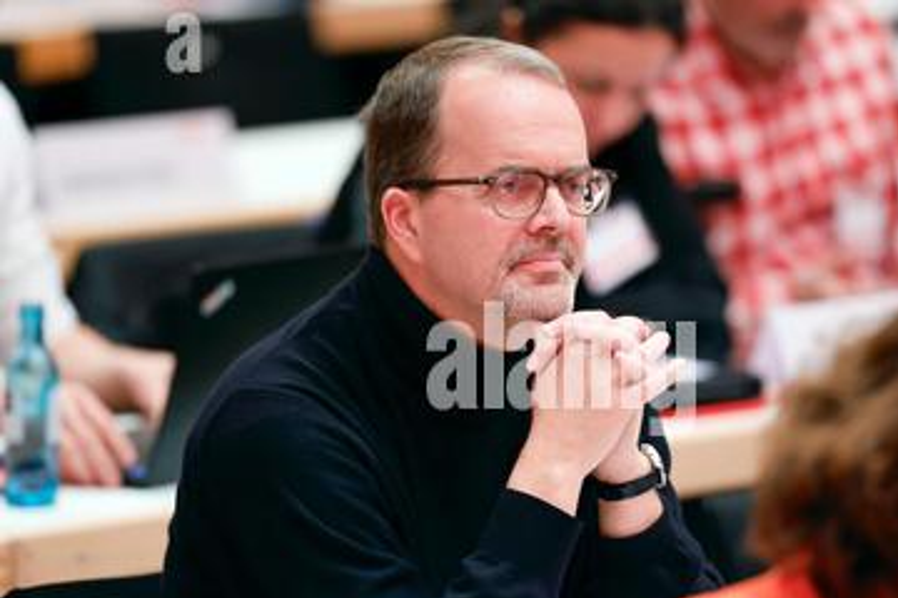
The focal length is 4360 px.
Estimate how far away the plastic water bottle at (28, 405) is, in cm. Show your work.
Opposite edges: (33, 302), (29, 508)
Real size ≈ 26.7 cm
Size in pixels = sqrt((33 - 29)^2 + (508 - 302)^2) = 206 px
Distance = focal length * real size / size in pixels = 4360 * 26.7 / 206 = 565.1 cm
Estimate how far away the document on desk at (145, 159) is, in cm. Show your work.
Opposite edges: (35, 178), (230, 156)
Real size ≈ 38.5 cm
Size in pixels = sqrt((230 - 35)^2 + (178 - 156)^2) = 196 px
Distance = focal length * real size / size in pixels = 4360 * 38.5 / 196 = 856.4 cm
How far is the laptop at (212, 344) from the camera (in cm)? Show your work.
Opposite edges: (338, 245), (136, 485)
Real size ≈ 39.0 cm
Size in pixels = sqrt((338 - 136)^2 + (485 - 245)^2) = 314 px
Distance = focal length * real size / size in pixels = 4360 * 39.0 / 314 = 541.5 cm
